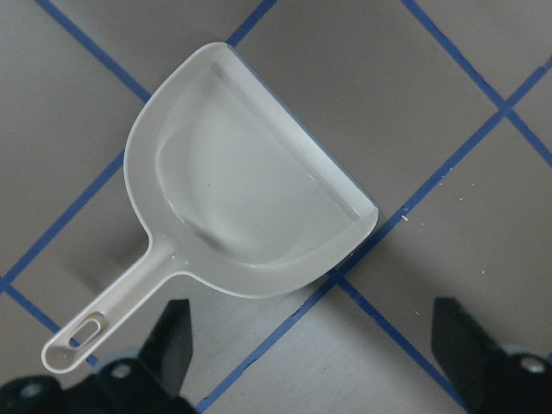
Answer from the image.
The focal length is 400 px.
Distance from camera to point (139, 233): does it exceed 97 centimetres?
Answer:
no
What is the distance between the camera and point (103, 44)?
Answer:
37.6 centimetres
How far do you reckon point (72, 191) is from point (103, 44)?
Answer:
14.2 centimetres
How far is point (115, 252) from point (518, 276)?
Answer:
41.7 centimetres
Along the viewing direction, how far away is point (192, 75)?
Answer:
37.2 centimetres
